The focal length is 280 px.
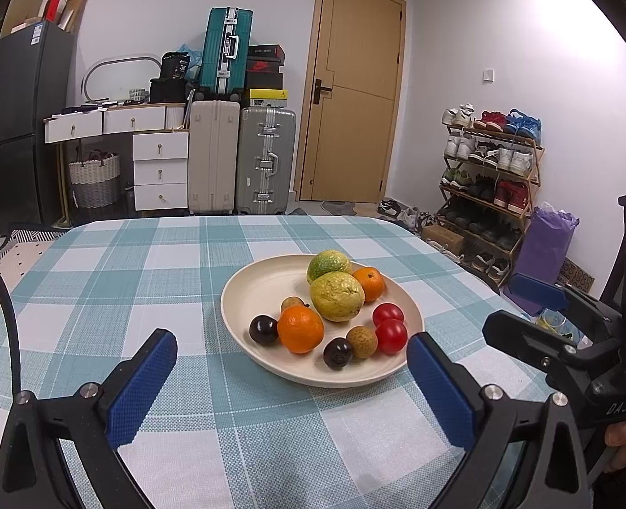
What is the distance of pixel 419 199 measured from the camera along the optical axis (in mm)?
2280

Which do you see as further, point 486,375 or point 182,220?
point 182,220

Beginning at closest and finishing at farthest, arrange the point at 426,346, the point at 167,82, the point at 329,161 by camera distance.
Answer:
the point at 426,346 < the point at 167,82 < the point at 329,161

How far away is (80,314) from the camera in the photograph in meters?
0.205

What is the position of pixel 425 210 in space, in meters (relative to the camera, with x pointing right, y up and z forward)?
(0.987, 0.379, 2.242)

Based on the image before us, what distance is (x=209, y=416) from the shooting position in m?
0.158

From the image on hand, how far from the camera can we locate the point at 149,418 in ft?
0.463

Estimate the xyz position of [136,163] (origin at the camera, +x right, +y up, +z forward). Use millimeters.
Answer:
(-1026, 538, 1318)

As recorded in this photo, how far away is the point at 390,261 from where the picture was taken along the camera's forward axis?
1.412 ft

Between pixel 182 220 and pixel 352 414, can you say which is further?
pixel 182 220

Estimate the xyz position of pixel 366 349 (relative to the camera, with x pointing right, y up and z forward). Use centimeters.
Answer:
(4.5, -7.9, 21.9)

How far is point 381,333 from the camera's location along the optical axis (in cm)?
23.2

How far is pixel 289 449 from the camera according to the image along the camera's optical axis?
147 millimetres

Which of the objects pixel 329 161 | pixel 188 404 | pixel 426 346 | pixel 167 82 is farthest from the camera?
pixel 329 161

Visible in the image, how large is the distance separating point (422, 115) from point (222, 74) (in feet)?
5.615

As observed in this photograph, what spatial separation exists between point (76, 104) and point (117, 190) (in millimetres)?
860

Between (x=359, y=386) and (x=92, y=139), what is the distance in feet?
7.289

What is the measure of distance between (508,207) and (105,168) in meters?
2.343

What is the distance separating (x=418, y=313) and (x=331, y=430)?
0.149 metres

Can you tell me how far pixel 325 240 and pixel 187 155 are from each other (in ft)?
4.401

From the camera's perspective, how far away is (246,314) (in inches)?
10.18

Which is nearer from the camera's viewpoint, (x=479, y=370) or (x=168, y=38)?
(x=479, y=370)

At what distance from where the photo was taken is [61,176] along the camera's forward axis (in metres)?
1.189
